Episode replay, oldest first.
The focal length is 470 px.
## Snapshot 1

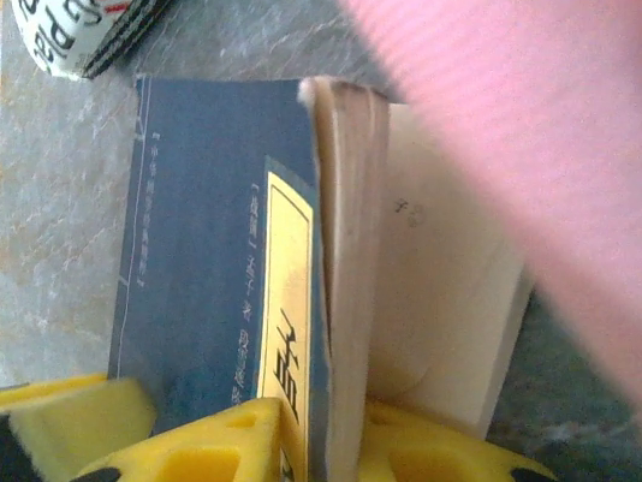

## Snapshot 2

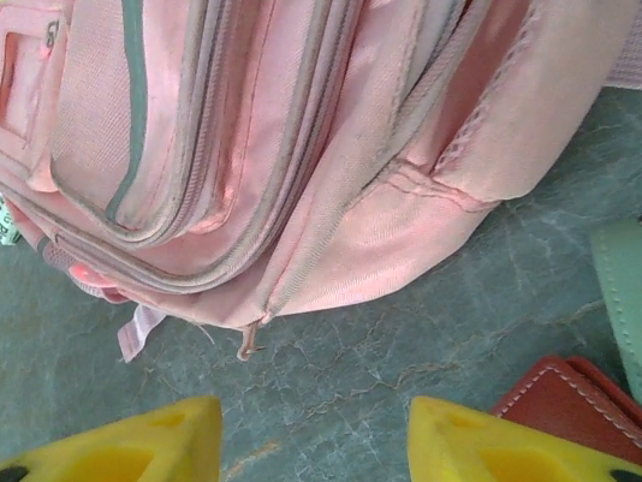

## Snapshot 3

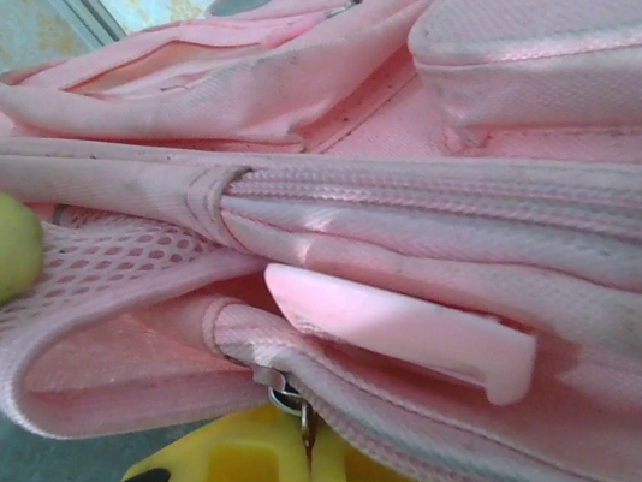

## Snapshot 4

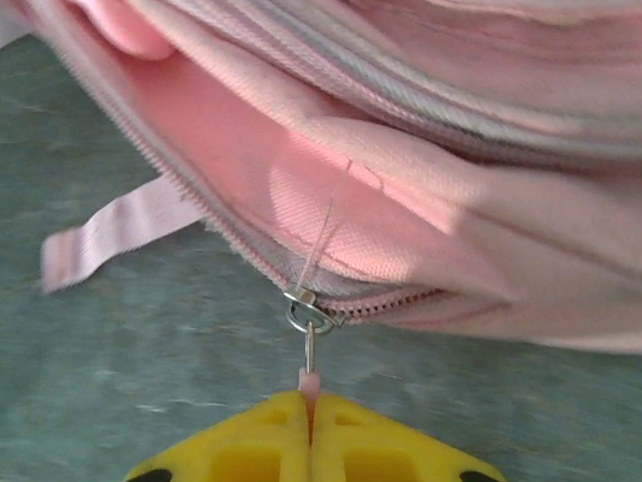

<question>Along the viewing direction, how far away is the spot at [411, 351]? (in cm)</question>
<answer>15.0</answer>
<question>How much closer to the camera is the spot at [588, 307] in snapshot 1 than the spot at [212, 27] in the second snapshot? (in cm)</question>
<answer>8.2</answer>
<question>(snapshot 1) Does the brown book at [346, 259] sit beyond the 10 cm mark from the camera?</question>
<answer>no</answer>
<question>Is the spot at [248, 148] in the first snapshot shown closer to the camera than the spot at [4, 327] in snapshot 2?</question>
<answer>yes</answer>
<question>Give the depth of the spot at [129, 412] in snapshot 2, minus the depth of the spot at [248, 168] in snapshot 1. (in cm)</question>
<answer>23.6</answer>
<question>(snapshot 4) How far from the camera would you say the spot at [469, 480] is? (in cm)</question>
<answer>6.2</answer>
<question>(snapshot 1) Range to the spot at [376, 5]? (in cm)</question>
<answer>9.2</answer>
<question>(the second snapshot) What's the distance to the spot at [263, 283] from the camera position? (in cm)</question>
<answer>16.1</answer>
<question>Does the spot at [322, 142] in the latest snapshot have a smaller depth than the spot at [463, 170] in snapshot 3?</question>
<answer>no</answer>
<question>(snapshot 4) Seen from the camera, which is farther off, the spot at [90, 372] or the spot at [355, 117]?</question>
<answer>spot at [90, 372]</answer>
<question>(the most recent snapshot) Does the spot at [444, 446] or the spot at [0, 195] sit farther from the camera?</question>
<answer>spot at [0, 195]</answer>
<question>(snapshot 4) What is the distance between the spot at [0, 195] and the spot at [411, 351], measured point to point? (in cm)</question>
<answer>21.4</answer>
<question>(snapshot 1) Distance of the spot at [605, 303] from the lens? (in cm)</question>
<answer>6.5</answer>
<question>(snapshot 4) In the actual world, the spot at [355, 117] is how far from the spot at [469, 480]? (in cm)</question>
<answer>8.6</answer>
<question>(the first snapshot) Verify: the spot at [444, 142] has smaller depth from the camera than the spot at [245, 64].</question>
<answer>yes</answer>
